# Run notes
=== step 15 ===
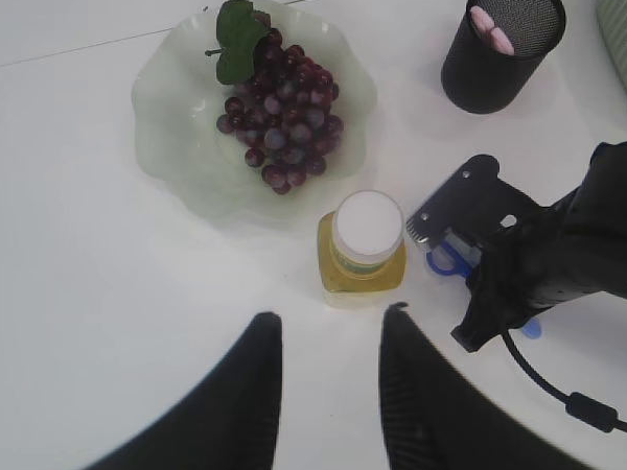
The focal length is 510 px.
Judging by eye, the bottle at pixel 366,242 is 27.8 centimeters from the camera.
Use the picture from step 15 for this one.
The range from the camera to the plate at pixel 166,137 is 47.7 centimeters.
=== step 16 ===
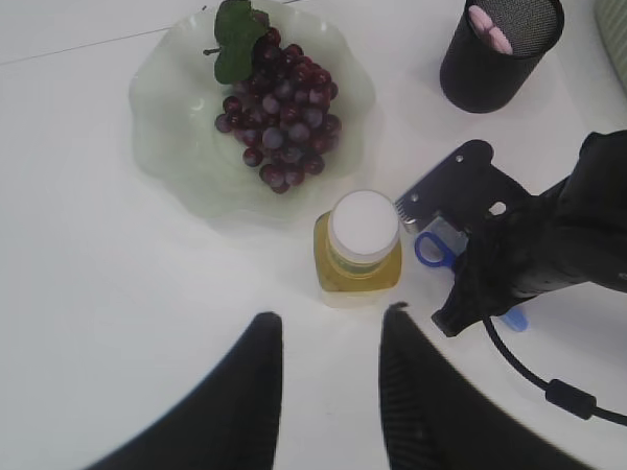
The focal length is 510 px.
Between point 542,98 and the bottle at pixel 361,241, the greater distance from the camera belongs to point 542,98.
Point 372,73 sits 52.6 centimeters from the camera.
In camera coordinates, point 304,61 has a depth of 45.2 centimeters.
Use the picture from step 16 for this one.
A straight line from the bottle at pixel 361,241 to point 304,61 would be 23.7 centimeters long.
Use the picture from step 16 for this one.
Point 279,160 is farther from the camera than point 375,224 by 16.9 centimeters.
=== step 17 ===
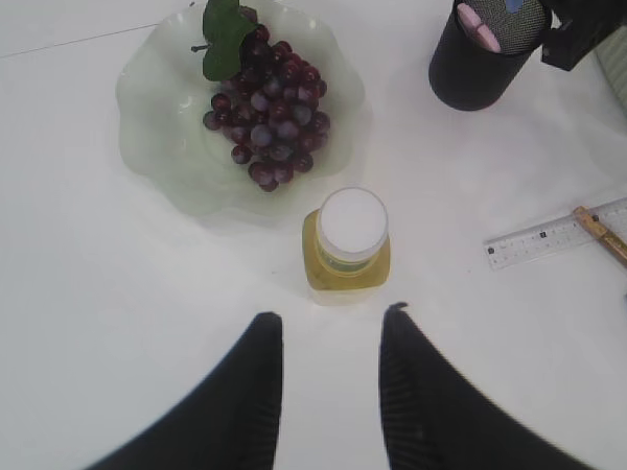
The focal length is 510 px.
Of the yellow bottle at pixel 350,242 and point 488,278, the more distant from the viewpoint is point 488,278.
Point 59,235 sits 49.7 centimeters from the camera.
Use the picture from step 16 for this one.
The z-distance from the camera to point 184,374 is 47.1 centimeters.
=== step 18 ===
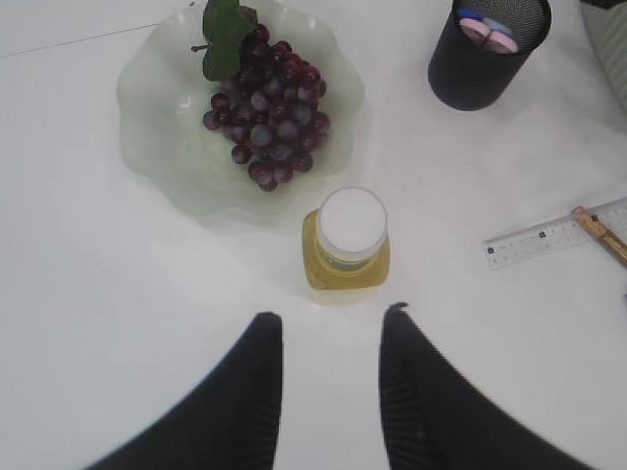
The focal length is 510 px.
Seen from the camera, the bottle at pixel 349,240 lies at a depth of 27.8 centimeters.
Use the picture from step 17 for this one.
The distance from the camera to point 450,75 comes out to 47.1 centimeters.
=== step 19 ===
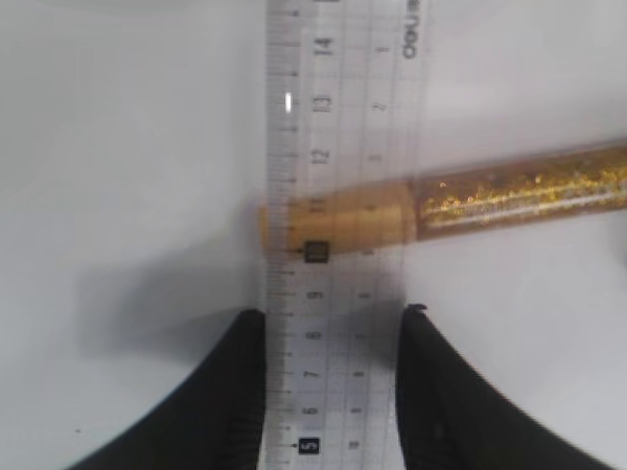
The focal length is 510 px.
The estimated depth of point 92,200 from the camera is 11.1 centimeters.
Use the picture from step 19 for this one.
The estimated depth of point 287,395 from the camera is 11.9 centimeters.
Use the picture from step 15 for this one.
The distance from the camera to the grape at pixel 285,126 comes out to 43.5 centimeters.
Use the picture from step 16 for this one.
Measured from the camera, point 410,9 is 54.0 centimeters away.
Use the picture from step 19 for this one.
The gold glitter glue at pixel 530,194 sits 10.6 centimeters from the camera.
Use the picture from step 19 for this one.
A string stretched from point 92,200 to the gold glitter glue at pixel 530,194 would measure 9.2 centimeters.
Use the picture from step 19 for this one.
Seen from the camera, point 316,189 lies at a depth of 10.4 centimeters.
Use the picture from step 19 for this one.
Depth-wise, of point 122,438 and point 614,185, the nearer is point 122,438.
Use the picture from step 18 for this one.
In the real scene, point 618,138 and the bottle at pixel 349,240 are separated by 37.5 centimeters, point to point.
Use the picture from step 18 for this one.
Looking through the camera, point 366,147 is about 50.8 centimeters away.
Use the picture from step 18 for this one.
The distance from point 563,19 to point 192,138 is 40.5 centimeters.
